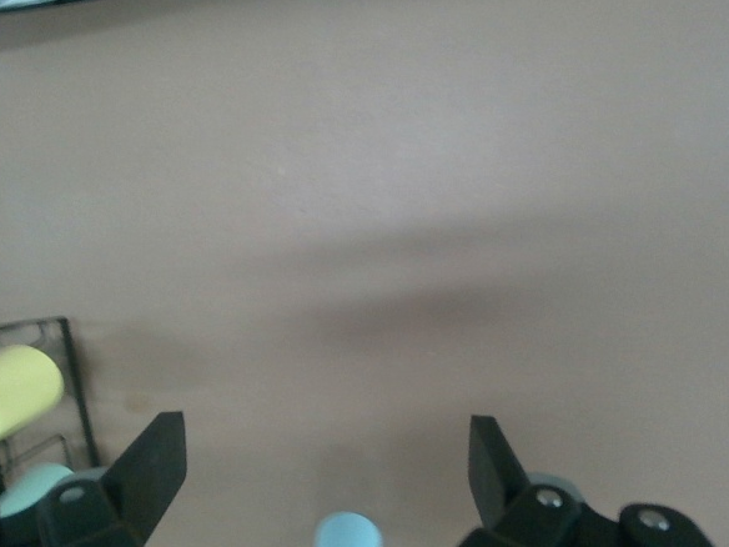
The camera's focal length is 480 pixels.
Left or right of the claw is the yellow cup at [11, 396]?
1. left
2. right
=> 1
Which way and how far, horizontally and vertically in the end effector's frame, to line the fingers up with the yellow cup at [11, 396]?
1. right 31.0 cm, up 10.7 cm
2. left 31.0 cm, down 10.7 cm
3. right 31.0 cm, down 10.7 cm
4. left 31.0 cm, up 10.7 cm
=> 2
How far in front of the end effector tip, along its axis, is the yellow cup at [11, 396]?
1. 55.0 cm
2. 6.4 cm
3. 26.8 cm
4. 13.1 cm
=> 3
